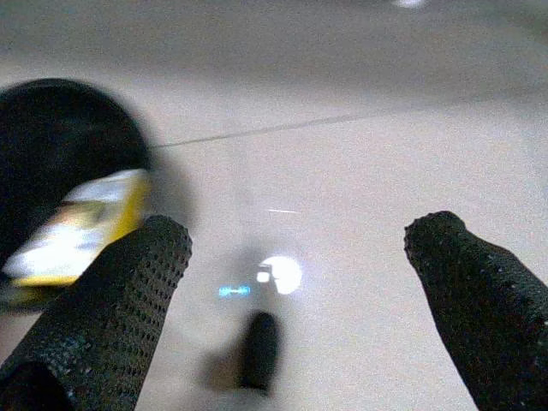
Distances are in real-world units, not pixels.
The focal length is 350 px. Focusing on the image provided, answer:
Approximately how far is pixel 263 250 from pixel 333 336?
0.189m

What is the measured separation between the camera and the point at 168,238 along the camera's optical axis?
9.0 centimetres

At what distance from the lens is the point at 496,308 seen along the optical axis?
66mm

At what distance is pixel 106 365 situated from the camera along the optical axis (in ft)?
0.200

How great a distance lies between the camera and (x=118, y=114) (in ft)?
1.390

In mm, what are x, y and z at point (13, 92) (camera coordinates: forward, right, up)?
(400, -302, 128)

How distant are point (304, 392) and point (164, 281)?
1.874ft

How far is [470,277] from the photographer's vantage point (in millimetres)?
73

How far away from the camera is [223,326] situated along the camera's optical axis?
23.17 inches

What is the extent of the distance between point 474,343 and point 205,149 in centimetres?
60.9

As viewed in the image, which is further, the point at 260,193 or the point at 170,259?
the point at 260,193

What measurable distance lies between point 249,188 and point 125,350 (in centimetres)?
56.9

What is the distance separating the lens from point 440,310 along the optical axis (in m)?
0.084

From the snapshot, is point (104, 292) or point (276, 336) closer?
point (104, 292)

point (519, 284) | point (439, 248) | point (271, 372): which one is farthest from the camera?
point (271, 372)

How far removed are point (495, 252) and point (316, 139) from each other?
1.952 feet

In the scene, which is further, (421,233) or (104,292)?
(421,233)

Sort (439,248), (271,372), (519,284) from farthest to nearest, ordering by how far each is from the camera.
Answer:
1. (271,372)
2. (439,248)
3. (519,284)

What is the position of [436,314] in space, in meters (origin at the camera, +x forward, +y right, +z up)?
(0.088, 0.042, -0.029)

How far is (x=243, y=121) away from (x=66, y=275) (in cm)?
39.4

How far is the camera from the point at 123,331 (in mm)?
66

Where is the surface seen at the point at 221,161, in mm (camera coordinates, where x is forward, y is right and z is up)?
(639, -96, 75)

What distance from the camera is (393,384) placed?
0.571 meters
